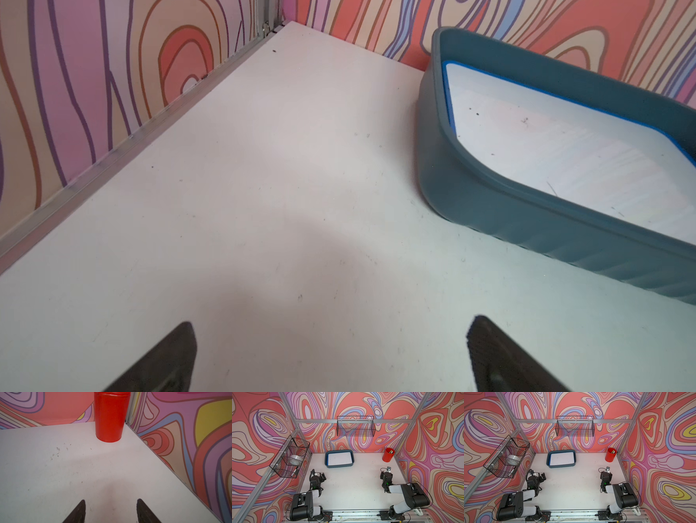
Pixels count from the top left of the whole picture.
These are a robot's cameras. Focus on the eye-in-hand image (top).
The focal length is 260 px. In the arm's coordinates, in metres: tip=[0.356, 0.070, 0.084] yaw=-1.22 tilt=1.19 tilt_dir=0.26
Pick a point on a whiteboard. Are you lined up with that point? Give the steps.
Whiteboard: pixel (557, 152)
Going straight down, the gripper lands at: (293, 372)
Gap right in the picture ~ 0.245 m
Gap up in the picture ~ 0.172 m
Picture right, in the arm's axes = (cos(yaw), sin(yaw)) = (cos(-1.22), sin(-1.22)) = (0.344, -0.939)
Picture up, in the arm's axes = (-sin(yaw), cos(yaw)) = (0.939, 0.344)
Move = gap right * picture right + gap up * picture up = 0.245 * (0.344, -0.939) + 0.172 * (0.939, 0.344) = (0.246, -0.171) m
Goal = tip + move = (0.356, 0.070) + (0.246, -0.171) = (0.602, -0.101) m
Distance to move = sqrt(0.246**2 + (-0.171)**2) = 0.300 m
Lined up (within 0.02 m)? 0.300 >= 0.02, so no
